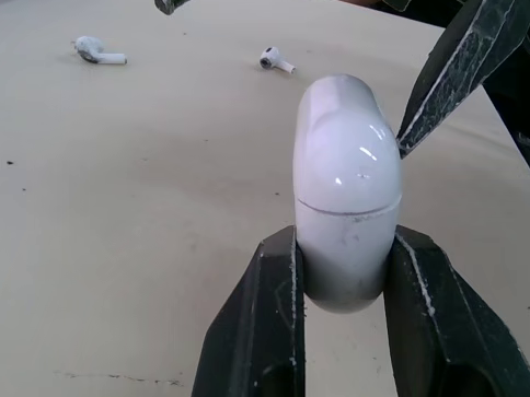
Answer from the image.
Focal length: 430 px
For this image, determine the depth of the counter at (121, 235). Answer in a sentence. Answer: The counter at (121, 235) sits about 0.157 meters away.
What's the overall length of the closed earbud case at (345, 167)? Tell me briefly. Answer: Around 0.050 meters, longest side.
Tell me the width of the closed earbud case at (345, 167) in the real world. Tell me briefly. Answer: Roughly 0.019 meters.
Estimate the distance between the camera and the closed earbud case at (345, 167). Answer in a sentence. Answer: That's 0.073 meters.
